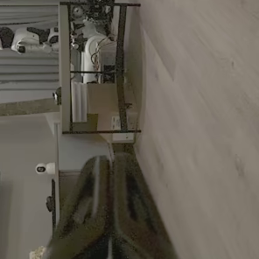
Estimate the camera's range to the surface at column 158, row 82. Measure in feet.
6.9 ft

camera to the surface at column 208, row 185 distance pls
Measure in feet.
5.0 ft

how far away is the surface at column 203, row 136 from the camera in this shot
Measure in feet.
5.0 ft

